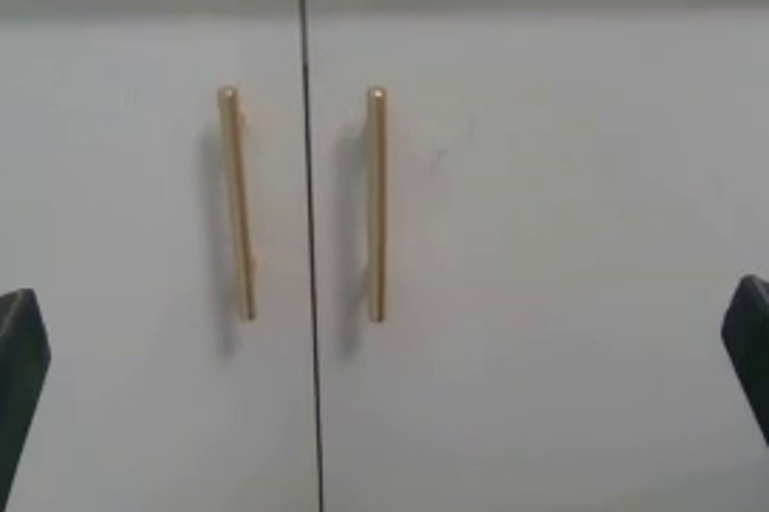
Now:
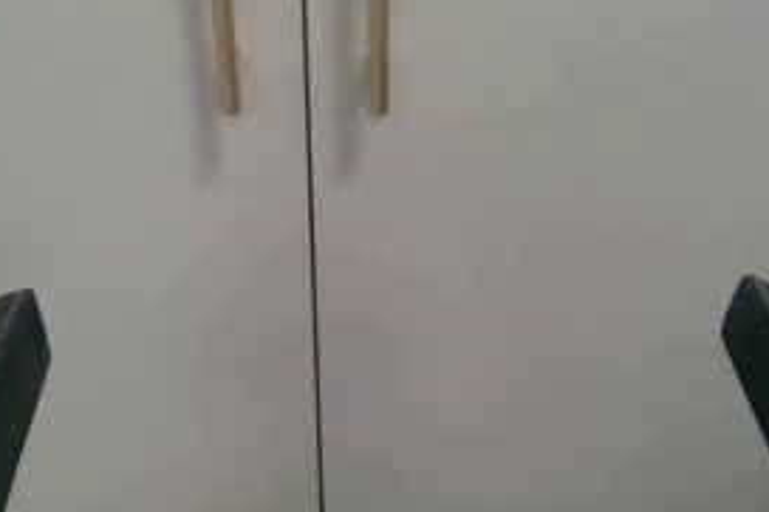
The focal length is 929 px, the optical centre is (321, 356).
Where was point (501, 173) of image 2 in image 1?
[485, 356]
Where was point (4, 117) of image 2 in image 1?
[45, 310]
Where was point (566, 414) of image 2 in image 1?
out of view
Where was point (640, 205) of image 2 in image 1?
[608, 380]
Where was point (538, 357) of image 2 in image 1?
[520, 501]
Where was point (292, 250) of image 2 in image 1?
[300, 415]
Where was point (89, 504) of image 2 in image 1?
out of view
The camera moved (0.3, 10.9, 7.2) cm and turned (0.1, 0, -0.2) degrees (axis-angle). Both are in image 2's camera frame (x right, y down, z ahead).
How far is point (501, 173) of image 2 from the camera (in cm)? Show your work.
In image 1: (485, 356)
Lens distortion: small
Without the rotation = (485, 356) rotated by (-0.1, 0, 0.2) degrees = (485, 358)
Parallax in y = 358 - 173 = 185 px
Pixels from centre = 358 - 356 = 2 px
Depth = (focal length * move down - pixels from centre * move ahead) / parallax = (929 * 10.9 - 2 * 7.2) / 185 = (10126.1 - 14.4) / 185 = 10111.7 / 185 = 54.7 cm
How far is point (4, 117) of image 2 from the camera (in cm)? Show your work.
In image 1: (45, 310)
Lens distortion: small
Without the rotation = (45, 310) rotated by (-0.1, 0, 0.2) degrees = (45, 311)
Parallax in y = 311 - 117 = 194 px
Pixels from centre = 311 - 356 = -45 px
Depth = (focal length * move down - pixels from centre * move ahead) / parallax = (929 * 10.9 - (-45) * 7.2) / 194 = (10126.1 - (-324)) / 194 = 10450.1 / 194 = 53.9 cm
